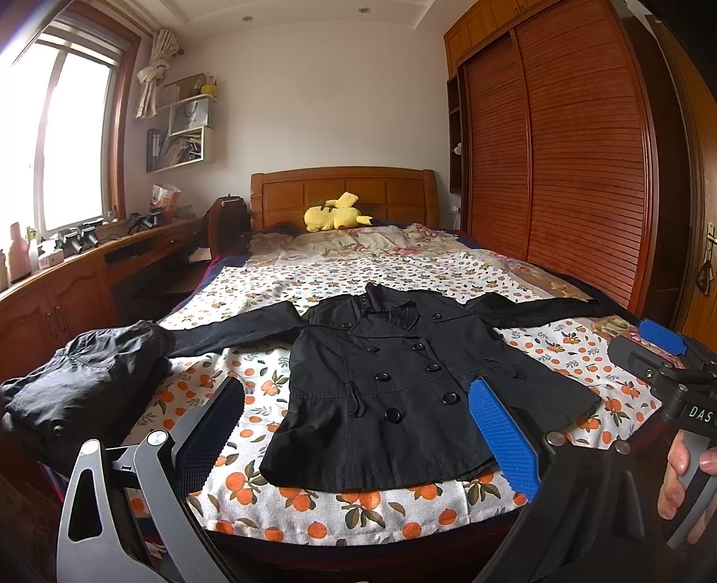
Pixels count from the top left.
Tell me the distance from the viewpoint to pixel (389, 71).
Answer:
1756 millimeters.
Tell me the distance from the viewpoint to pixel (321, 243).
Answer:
1719 millimeters.
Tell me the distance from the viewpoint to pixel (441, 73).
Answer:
1776 millimeters.
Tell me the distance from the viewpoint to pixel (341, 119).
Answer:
1898 millimeters.
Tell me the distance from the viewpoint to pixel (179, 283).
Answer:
1292 millimeters.
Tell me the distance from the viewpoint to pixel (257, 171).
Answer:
1972 millimeters.
